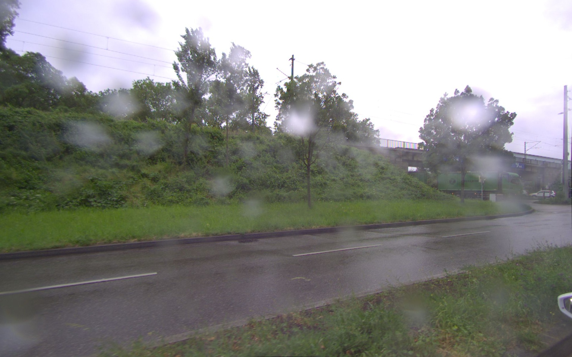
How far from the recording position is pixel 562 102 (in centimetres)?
3368

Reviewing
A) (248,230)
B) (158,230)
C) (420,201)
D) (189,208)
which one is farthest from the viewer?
(420,201)

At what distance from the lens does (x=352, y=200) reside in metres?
19.6

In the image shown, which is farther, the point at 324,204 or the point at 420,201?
the point at 420,201

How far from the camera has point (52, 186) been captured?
46.0 ft

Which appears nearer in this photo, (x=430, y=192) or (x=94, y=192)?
(x=94, y=192)

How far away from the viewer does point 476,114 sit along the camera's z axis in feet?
73.5

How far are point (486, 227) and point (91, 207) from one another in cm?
1605

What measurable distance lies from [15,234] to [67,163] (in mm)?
9929

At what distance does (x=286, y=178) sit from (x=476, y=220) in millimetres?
12035

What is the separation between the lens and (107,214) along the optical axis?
35.8 ft

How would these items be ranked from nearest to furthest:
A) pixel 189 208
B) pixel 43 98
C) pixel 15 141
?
1. pixel 189 208
2. pixel 15 141
3. pixel 43 98

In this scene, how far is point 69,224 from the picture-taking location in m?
9.38

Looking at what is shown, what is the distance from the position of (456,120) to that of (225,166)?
17309 millimetres

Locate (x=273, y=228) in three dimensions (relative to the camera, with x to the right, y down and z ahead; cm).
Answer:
(-50, 162, 1030)

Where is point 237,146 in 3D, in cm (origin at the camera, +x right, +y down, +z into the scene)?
(-402, -265, 2335)

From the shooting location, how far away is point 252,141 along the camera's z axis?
25.6 meters

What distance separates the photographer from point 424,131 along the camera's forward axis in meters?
24.9

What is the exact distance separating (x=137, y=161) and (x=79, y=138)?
14.2ft

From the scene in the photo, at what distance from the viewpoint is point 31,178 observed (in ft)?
44.8

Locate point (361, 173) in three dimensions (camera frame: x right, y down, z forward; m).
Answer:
(6.56, -0.59, 26.09)

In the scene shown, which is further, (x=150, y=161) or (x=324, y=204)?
(x=150, y=161)

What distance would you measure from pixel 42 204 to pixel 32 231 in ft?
18.9
